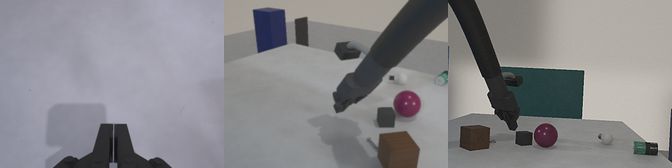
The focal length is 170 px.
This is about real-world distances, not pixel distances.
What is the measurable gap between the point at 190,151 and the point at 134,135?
5.1 centimetres

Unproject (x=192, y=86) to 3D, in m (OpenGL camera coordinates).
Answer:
(0.085, -0.003, -0.175)

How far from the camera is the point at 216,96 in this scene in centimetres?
16.9

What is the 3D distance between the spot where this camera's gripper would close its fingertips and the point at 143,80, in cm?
7.4

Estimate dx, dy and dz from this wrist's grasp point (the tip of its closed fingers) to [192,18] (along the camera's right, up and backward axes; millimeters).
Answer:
(103, 126, -82)

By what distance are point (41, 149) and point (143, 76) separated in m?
0.126

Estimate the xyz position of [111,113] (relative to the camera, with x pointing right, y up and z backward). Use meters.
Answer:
(0.000, -0.029, -0.168)

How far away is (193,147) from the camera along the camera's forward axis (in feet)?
0.495

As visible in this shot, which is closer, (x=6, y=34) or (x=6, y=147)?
(x=6, y=147)

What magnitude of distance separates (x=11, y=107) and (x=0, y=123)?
0.061 ft

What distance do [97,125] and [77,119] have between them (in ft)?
0.072

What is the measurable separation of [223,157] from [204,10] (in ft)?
0.584

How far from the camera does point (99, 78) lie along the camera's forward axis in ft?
0.608

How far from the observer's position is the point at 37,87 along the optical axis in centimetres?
18.5

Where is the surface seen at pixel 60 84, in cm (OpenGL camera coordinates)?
(-5.7, 0.0, -18.5)

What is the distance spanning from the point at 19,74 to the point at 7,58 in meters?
0.030

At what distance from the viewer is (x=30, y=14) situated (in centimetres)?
23.3

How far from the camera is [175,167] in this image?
5.71 inches

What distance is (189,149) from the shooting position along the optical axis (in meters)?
0.150

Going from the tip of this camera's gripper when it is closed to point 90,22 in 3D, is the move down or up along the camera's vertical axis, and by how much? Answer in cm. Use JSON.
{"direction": "up", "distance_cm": 12.2}

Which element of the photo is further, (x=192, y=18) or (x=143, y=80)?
(x=192, y=18)

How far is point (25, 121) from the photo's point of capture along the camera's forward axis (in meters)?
0.170

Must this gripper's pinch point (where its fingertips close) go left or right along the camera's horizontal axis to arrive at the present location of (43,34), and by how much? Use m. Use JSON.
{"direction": "left", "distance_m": 0.091}

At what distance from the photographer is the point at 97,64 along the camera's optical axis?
19.3cm

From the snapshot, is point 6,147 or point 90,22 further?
point 90,22
